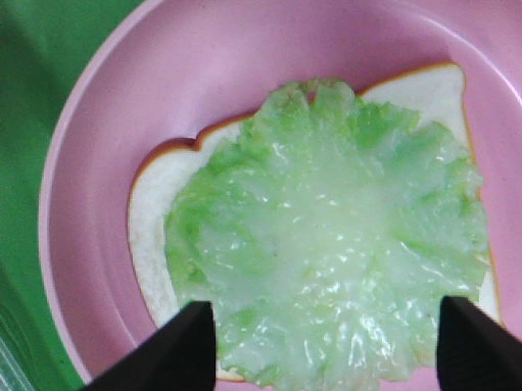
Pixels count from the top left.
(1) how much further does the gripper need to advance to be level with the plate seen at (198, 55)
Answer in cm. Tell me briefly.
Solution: Approx. 8.8 cm.
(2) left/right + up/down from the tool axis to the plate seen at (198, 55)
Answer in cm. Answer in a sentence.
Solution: Slide 4.4 cm to the left and 5.7 cm up.
